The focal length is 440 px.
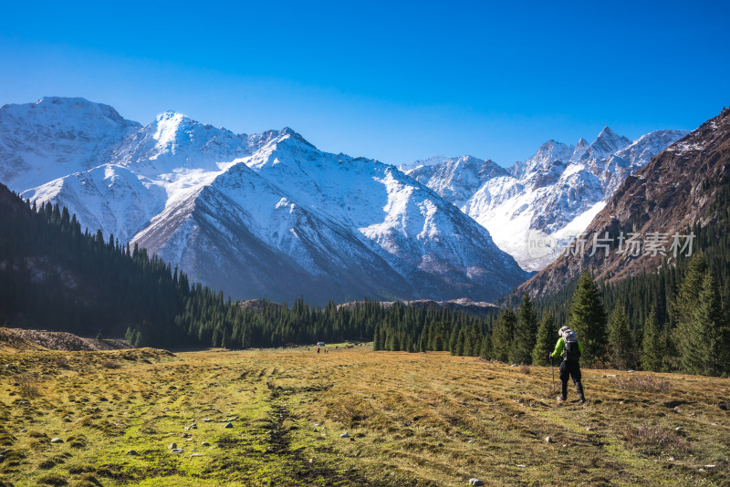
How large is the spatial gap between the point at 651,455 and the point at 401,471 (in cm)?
795

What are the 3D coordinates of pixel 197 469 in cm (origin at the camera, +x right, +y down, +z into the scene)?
(-523, 706, 1384)

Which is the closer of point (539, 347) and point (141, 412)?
point (141, 412)

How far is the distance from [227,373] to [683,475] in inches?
1463

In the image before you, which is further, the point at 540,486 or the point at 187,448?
the point at 187,448

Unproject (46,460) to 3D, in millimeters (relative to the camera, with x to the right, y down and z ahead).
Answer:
(-10196, 6928, 14164)

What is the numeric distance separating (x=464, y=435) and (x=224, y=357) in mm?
60531

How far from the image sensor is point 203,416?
2230 centimetres

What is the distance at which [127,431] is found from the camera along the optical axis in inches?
734

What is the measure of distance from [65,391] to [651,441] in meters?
30.2

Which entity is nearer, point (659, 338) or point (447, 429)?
point (447, 429)

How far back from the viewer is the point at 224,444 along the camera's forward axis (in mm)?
16562

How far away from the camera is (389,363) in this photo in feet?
162

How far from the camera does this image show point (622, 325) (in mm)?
66250

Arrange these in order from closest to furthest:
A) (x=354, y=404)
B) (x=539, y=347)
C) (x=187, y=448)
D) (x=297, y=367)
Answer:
(x=187, y=448) → (x=354, y=404) → (x=297, y=367) → (x=539, y=347)

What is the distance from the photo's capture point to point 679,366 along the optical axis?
66.4 metres

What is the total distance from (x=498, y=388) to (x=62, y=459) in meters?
20.0

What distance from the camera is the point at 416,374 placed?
112 feet

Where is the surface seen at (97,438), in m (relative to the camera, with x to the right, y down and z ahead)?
(-10.51, 7.65, 17.39)

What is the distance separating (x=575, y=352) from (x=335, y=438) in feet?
38.1

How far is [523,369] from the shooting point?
32250mm

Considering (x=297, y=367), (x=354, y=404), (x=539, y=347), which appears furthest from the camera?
(x=539, y=347)

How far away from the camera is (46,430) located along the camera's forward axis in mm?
18078
